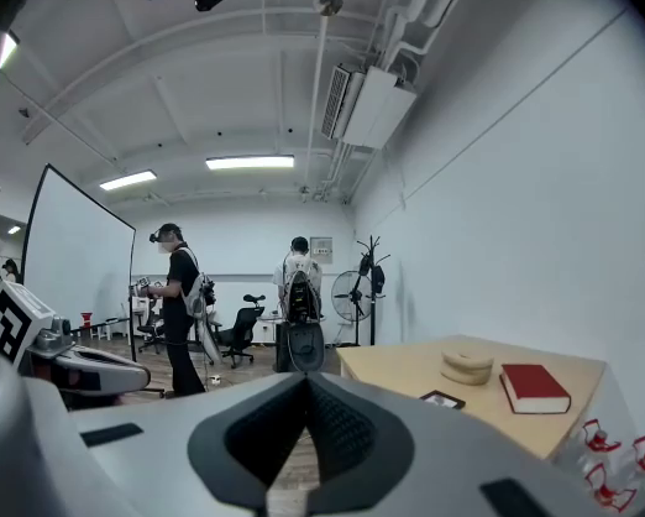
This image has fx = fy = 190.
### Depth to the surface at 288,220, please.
approximately 374.2 cm

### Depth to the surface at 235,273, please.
approximately 340.9 cm

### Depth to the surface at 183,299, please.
approximately 121.4 cm

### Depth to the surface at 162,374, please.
approximately 161.9 cm

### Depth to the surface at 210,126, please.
approximately 214.8 cm

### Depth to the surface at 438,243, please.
approximately 155.3 cm

